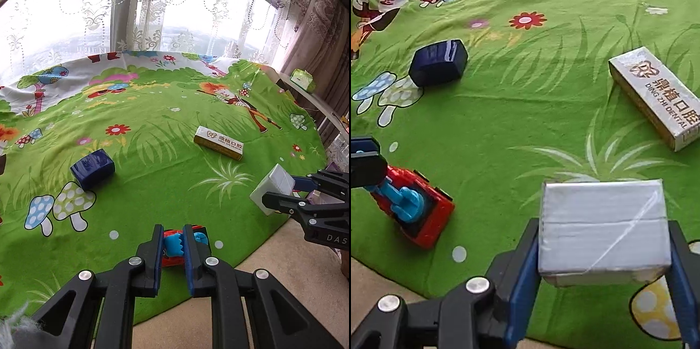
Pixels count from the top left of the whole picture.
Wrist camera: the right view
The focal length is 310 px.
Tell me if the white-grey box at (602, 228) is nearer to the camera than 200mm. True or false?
true

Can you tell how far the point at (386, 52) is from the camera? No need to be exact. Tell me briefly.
Looks like 335mm.

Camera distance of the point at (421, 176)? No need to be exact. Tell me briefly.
Depth: 207mm.

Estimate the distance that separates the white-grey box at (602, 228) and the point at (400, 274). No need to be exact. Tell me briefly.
Roughly 143mm.

